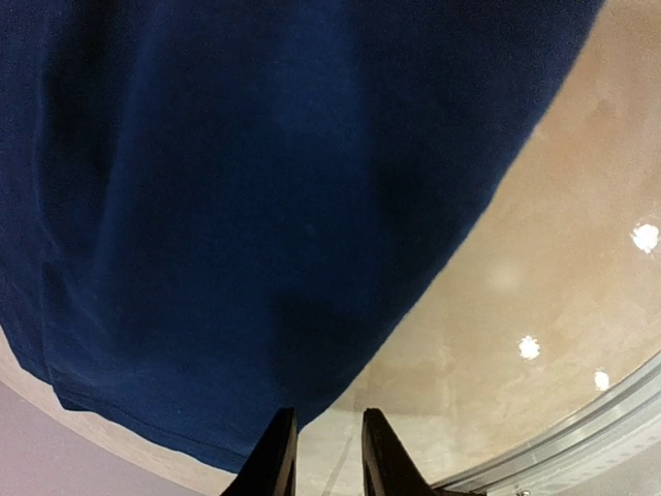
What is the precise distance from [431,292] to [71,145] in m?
0.098

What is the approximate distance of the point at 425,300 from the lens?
0.090 metres

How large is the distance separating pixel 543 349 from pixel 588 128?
0.237ft

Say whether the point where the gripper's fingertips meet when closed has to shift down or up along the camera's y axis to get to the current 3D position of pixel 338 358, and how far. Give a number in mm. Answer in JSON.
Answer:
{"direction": "up", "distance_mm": 19}

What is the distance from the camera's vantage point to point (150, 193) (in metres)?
0.074

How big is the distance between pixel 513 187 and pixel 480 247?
0.055ft

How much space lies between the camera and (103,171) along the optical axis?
7.2 centimetres

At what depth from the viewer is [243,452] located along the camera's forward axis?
0.497 ft

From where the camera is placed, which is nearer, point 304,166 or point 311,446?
point 304,166

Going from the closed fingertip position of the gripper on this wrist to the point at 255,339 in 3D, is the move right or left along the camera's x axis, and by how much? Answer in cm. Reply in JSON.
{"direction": "left", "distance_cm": 2.1}

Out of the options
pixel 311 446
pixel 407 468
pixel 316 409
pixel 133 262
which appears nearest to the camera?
pixel 407 468

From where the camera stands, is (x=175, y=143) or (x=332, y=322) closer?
(x=175, y=143)

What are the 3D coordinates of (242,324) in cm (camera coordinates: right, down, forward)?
(-2.4, 2.3, 9.6)

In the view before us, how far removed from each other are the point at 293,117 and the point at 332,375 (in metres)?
0.078

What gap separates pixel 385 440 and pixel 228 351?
55 millimetres

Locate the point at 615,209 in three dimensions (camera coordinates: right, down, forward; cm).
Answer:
(7.0, -0.8, 6.5)

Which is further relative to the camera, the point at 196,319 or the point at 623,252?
the point at 196,319

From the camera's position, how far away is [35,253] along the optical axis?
97 millimetres

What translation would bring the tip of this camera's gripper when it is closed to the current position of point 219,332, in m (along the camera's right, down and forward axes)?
(-0.033, -0.026, 0.006)

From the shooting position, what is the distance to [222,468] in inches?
6.92

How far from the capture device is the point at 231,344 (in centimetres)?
10.1

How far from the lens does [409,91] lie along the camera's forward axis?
5.6cm

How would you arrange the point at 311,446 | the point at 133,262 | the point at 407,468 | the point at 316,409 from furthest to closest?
the point at 311,446 → the point at 316,409 → the point at 133,262 → the point at 407,468

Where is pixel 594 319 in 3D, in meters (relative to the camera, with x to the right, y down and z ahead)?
(0.083, 0.024, 0.086)

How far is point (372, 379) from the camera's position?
0.115 m

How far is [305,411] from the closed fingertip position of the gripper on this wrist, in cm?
2.9

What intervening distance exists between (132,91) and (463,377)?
12.6 cm
